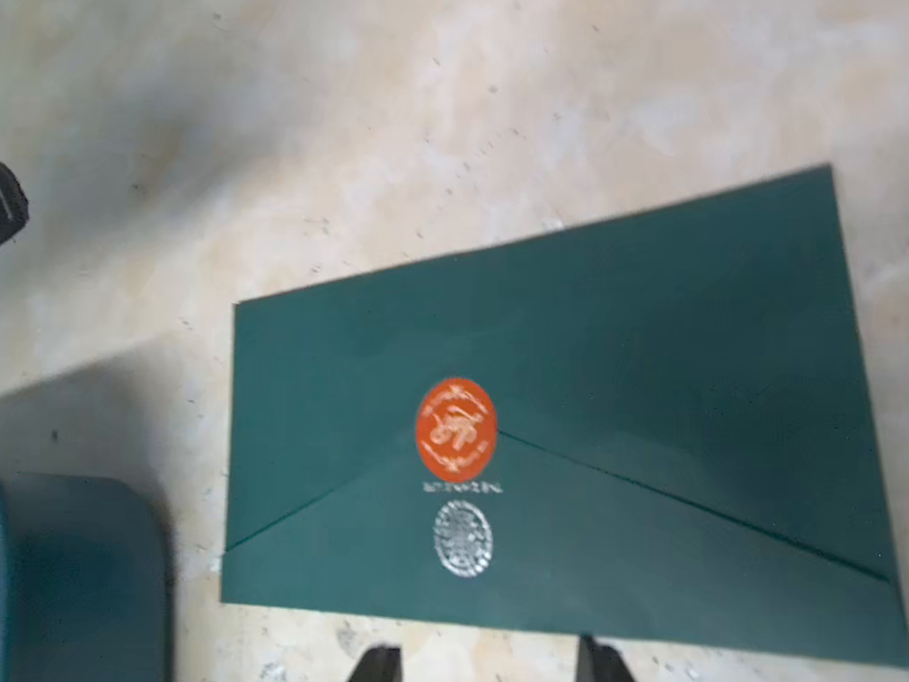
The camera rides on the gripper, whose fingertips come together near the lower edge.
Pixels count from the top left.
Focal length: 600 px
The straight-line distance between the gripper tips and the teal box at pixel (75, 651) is 17.3 cm.
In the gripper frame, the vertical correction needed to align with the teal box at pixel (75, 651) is 8.8 cm down.
